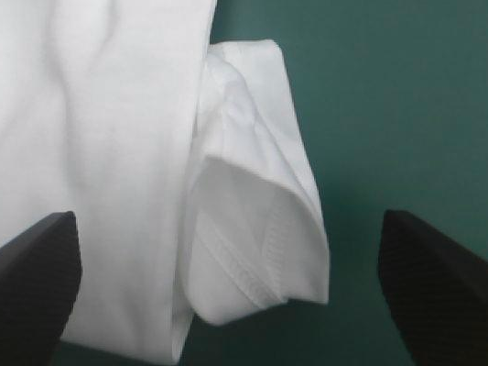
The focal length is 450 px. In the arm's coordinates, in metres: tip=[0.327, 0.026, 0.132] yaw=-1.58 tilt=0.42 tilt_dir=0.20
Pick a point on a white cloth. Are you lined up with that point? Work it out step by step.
White cloth: at (81, 16)
Going straight down, the gripper lands at: (236, 214)
Gap right in the picture ≈ -0.062 m
Gap up in the picture ≈ 0.075 m
Picture right, in the arm's axes = (cos(yaw), sin(yaw)) = (cos(-1.58), sin(-1.58)) = (-0.009, -1.000)
Picture up, in the arm's axes = (-sin(yaw), cos(yaw)) = (1.000, -0.009)
Move = gap right × picture right + gap up × picture up = -0.062 × (-0.009, -1.000) + 0.075 × (1.000, -0.009) = (0.076, 0.061) m
Target = tip + move = (0.327, 0.026) + (0.076, 0.061) = (0.403, 0.087) m
Distance to move = √(0.076² + 0.061²) = 0.097 m
Lined up (within 0.02 m)? 0.097 ≥ 0.02, so no
